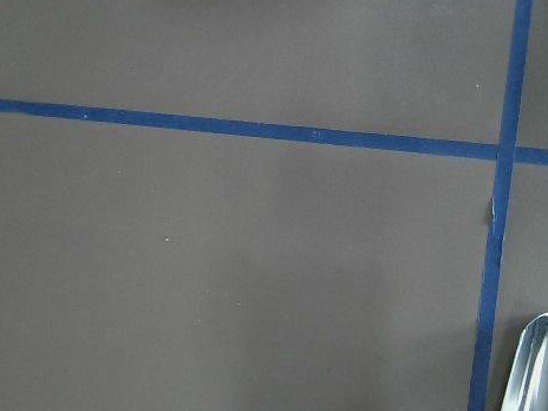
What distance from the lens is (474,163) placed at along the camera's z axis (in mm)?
338

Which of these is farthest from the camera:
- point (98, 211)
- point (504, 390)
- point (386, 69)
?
point (98, 211)

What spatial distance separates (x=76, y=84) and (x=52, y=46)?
0.04 metres

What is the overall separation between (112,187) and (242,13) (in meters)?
0.15

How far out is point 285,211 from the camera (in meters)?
0.36

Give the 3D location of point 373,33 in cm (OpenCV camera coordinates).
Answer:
(6.6, -11.3, 36.3)

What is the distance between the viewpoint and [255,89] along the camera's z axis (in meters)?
0.38

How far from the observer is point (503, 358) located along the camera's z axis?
32.1cm

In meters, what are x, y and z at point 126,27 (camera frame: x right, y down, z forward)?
(-0.103, -0.125, 0.402)

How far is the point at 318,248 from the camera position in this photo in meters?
0.35

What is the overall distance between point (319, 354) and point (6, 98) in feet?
0.95

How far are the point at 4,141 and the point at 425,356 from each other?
33.1cm

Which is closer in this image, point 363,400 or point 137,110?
point 363,400

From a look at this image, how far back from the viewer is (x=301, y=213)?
1.178ft

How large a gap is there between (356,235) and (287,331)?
0.251 ft

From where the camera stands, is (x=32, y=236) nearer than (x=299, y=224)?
No

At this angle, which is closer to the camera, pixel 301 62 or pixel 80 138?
pixel 301 62

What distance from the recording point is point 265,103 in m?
0.37

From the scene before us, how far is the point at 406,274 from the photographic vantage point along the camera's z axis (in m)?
0.34

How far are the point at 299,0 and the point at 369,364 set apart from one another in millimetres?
246

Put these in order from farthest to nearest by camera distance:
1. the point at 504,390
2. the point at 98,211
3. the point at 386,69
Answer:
the point at 98,211 > the point at 386,69 > the point at 504,390

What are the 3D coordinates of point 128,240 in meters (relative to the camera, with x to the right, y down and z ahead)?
(-0.100, 0.024, 0.383)

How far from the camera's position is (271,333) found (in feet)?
1.16
